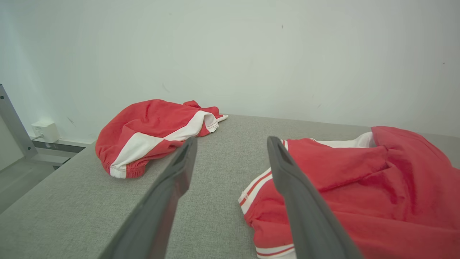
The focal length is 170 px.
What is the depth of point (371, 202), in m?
0.217
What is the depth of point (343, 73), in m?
0.587
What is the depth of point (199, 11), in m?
0.545
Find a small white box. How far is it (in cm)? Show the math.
Pixel: (45, 131)
Endpoints: (41, 120), (50, 142)
Apparent span = √((50 − 41)² + (142 − 120)²) = 24 px
Actual span ≈ 10.5 cm
Distance from the camera = focal length × actual span / apparent span = 170 × 10.5 / 24 = 74.4 cm
